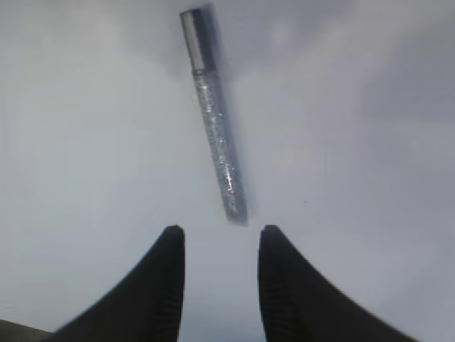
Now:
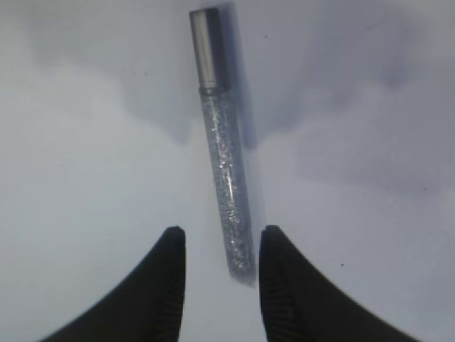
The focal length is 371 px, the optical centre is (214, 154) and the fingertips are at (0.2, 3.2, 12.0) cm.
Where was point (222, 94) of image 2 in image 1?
[209, 73]
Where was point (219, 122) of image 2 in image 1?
[209, 95]
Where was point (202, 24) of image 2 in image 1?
[190, 23]
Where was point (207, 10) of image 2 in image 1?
[193, 12]
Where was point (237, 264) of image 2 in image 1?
[232, 208]
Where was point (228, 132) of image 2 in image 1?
[216, 101]
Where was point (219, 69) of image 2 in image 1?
[206, 58]
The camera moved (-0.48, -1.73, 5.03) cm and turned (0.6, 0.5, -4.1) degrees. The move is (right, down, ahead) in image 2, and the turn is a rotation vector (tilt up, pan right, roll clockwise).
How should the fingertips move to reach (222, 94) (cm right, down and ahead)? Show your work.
In image 1: (209, 73)
Lens distortion: small
Without the rotation = (209, 73) rotated by (-0.6, -0.5, 4.1) degrees = (211, 77)
Shift in y = 77 - 94 = -17 px
Pixels from centre = 77 - 154 = -77 px
Depth = (focal length * move down - pixels from centre * move ahead) / shift = (371 * (-1.73) - (-77) * 5.03) / (-17) = (-641.83 - (-387.31)) / (-17) = -254.52 / (-17) = 15.0 cm
Right of the camera = (x - centre x) * depth / focal length = (222 - 214) * 15.0 / 371 = 0.3 cm
Down from the camera = (y - centre y) * depth / focal length = (94 - 154) * 15.0 / 371 = -2.4 cm
From the fingertips = (right, down, depth) - fingertips = (0.3, -2.4, 15.0) - (0.2, 3.2, 12.0) = (0.1, -5.6, 3.0) cm
Between the fingers? no
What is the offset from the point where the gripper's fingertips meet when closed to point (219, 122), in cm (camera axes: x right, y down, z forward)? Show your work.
In image 1: (209, 95)
Lens distortion: small
Without the rotation = (209, 95) rotated by (-0.6, -0.5, 4.1) degrees = (210, 99)
Shift in y = 99 - 122 = -23 px
Pixels from centre = 99 - 154 = -55 px
Depth = (focal length * move down - pixels from centre * move ahead) / shift = (371 * (-1.73) - (-55) * 5.03) / (-23) = (-641.83 - (-276.65)) / (-23) = -365.18 / (-23) = 15.9 cm
Right of the camera = (x - centre x) * depth / focal length = (219 - 214) * 15.9 / 371 = 0.2 cm
Down from the camera = (y - centre y) * depth / focal length = (122 - 154) * 15.9 / 371 = -1.4 cm
From the fingertips = (right, down, depth) - fingertips = (0.2, -1.4, 15.9) - (0.2, 3.2, 12.0) = (0.0, -4.6, 3.9) cm
Between the fingers? no
